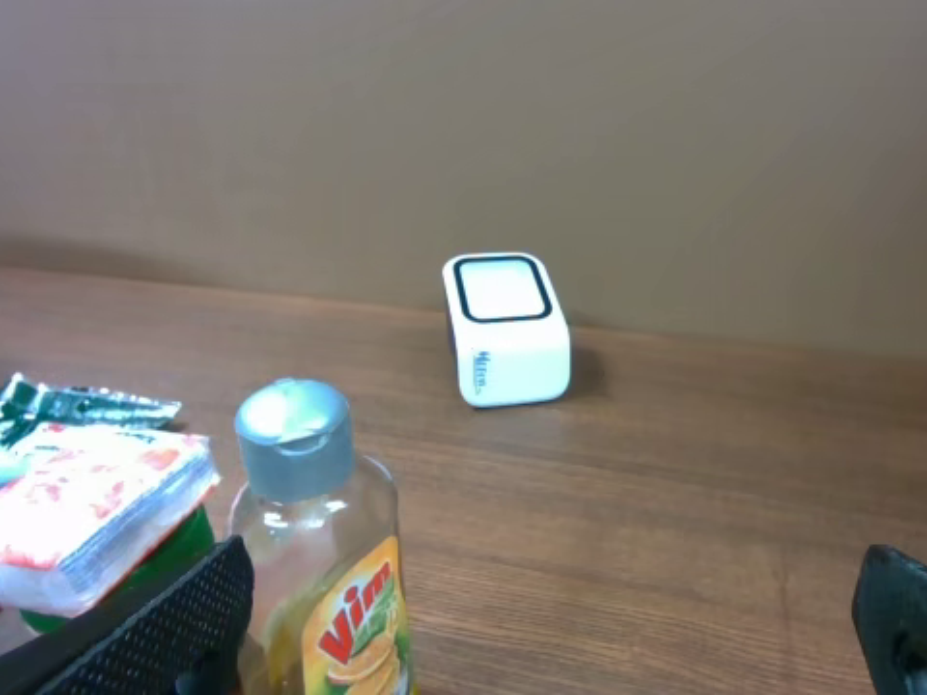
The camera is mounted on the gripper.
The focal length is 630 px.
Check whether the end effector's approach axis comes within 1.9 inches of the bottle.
no

